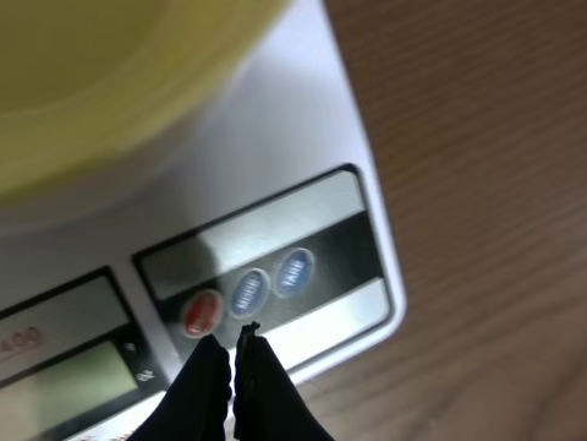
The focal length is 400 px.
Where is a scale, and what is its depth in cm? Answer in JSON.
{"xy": [21, 336], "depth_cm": 10.0}
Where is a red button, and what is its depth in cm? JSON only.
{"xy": [203, 308], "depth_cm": 11.1}
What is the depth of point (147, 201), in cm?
10.2
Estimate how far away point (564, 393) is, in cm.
17.0
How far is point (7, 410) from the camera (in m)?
0.103
